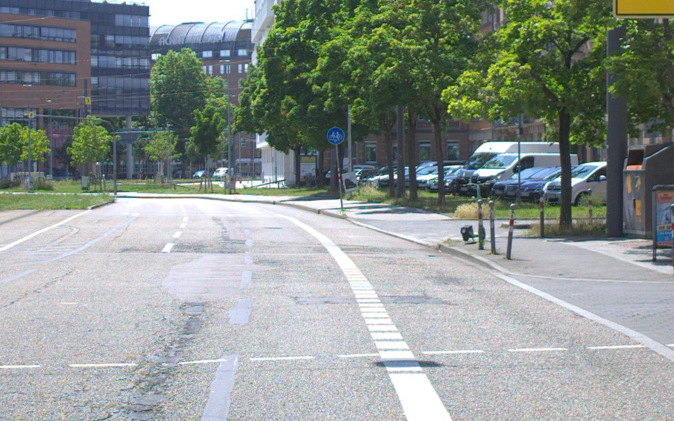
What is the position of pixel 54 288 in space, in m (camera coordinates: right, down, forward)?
(-3.48, 0.95, 20.45)

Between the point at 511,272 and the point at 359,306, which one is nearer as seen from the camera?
the point at 359,306

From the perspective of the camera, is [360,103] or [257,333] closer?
[257,333]

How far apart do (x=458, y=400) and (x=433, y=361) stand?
81.0 inches

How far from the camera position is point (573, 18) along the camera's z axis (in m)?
33.6

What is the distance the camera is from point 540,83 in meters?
33.3

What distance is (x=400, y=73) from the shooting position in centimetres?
5444

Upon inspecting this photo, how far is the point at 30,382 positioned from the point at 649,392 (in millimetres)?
4281

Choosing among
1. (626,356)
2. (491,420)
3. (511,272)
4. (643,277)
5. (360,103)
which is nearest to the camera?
(491,420)

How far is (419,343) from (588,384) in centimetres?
277

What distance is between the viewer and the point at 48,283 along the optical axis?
70.6 feet

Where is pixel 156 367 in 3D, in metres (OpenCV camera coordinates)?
(-1.36, 1.18, 12.55)

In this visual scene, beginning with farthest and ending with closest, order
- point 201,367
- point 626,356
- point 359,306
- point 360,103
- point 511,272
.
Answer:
1. point 360,103
2. point 511,272
3. point 359,306
4. point 626,356
5. point 201,367

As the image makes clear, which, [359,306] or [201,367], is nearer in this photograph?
[201,367]

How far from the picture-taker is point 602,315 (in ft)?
55.9

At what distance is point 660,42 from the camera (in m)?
28.3

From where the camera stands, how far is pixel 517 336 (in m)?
14.7

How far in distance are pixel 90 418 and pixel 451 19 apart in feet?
152

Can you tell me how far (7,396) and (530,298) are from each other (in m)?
9.55

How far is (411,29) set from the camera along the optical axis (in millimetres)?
57944

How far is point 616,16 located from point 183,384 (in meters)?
19.7

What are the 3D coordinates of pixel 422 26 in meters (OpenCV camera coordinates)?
(2.96, -6.30, 57.22)

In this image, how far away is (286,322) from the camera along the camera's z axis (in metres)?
16.0
